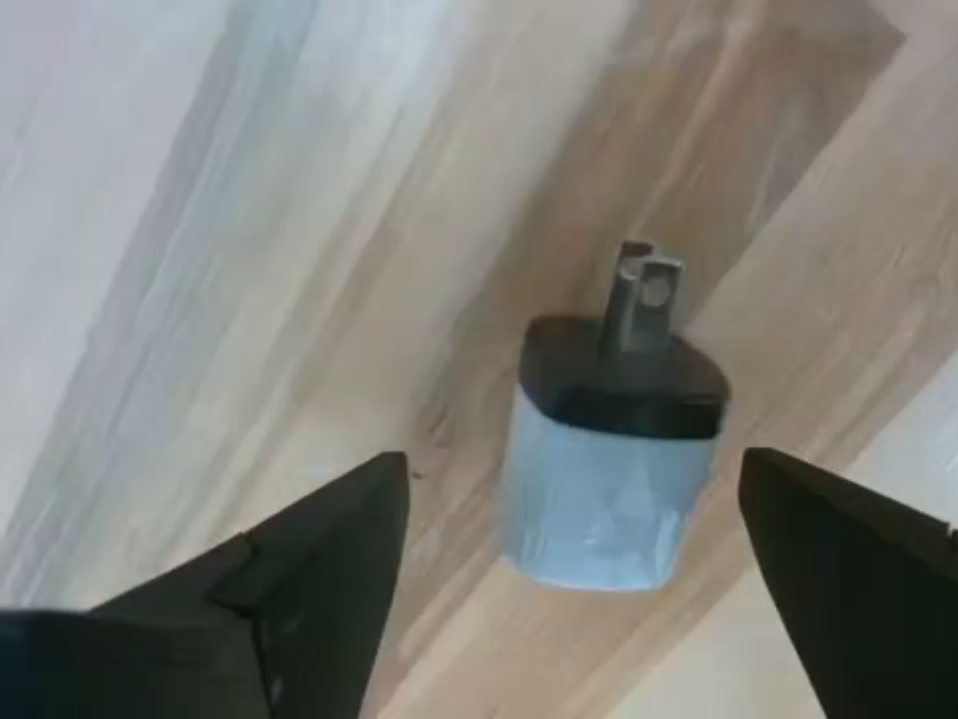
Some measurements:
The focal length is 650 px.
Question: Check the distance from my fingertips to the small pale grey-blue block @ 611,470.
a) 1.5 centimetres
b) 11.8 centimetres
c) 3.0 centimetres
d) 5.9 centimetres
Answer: a) 1.5 centimetres

